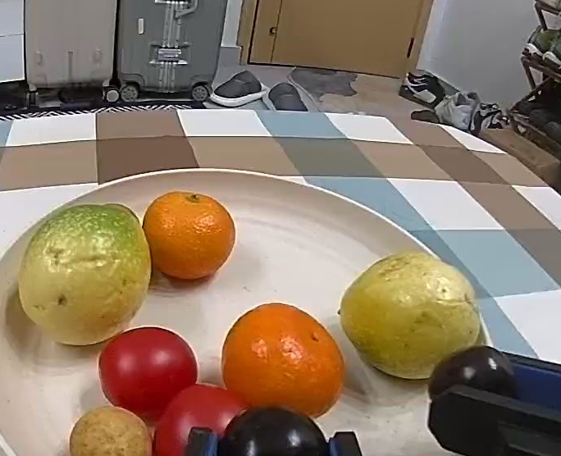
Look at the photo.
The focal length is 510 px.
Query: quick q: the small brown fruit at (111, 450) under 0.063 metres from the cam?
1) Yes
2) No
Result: 2
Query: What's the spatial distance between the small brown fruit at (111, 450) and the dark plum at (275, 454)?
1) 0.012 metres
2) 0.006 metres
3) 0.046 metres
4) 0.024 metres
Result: 3
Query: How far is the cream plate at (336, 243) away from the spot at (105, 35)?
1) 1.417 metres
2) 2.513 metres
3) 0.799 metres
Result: 1
